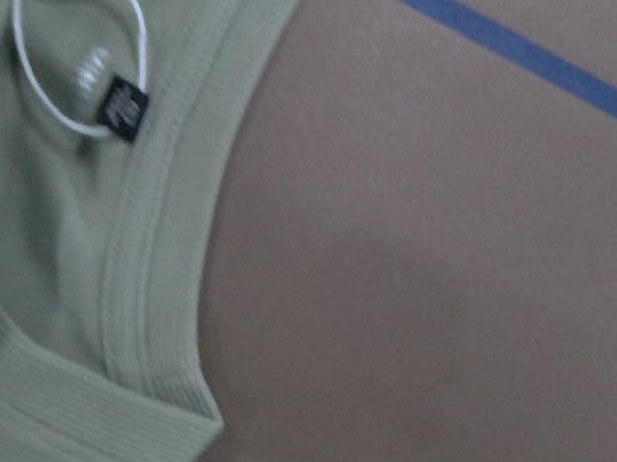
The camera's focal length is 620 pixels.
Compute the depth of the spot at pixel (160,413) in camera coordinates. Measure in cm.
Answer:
18.0 centimetres
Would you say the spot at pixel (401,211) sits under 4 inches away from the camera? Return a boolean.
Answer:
false
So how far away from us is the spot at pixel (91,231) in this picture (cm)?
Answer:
18.1 centimetres
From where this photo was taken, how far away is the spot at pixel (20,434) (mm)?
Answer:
173 millimetres
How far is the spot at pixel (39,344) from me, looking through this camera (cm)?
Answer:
17.6 centimetres
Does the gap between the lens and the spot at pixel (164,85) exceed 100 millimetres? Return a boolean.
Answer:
true
